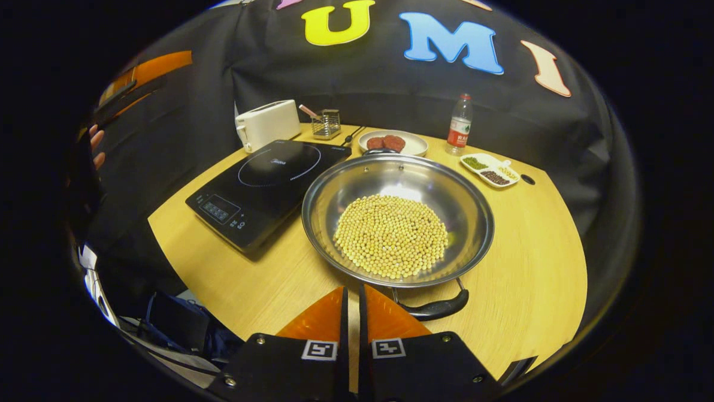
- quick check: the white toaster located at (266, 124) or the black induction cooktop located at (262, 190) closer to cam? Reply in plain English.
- The nearer to the camera, of the white toaster located at (266, 124) and the black induction cooktop located at (262, 190), is the black induction cooktop.
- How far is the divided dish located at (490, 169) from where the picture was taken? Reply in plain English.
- The camera is separated from the divided dish located at (490, 169) by 433 mm.
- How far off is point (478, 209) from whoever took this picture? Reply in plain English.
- The camera is separated from point (478, 209) by 242 mm.
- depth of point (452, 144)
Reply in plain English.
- Point (452, 144) appears at a camera distance of 509 mm.
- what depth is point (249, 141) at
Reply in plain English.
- Looking through the camera, point (249, 141) is about 501 mm away.
